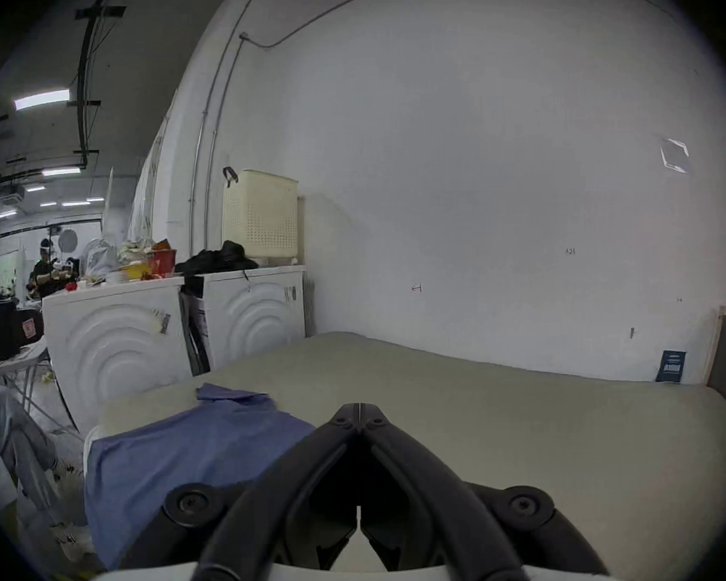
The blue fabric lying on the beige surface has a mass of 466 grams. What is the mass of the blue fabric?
466 grams
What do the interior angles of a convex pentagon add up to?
The interior angles of a convex pentagon add up to 540 degrees.
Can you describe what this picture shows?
A black gripper points toward a wide beige padded surface with blue fabric on it, beside a plain pale wall and two white appliance-like boxes in a large room.
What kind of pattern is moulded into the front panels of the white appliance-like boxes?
Curved concentric arcs
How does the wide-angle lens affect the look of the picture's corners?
The corners are darkened, and straight lines near the edges look bent.
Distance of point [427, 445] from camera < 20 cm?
no
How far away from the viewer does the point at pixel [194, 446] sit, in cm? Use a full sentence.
From the viewpoint of this photo, the point at pixel [194, 446] is 35.1 cm away.
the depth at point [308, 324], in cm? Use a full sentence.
From the lens, point [308, 324] is about 145.7 cm away.
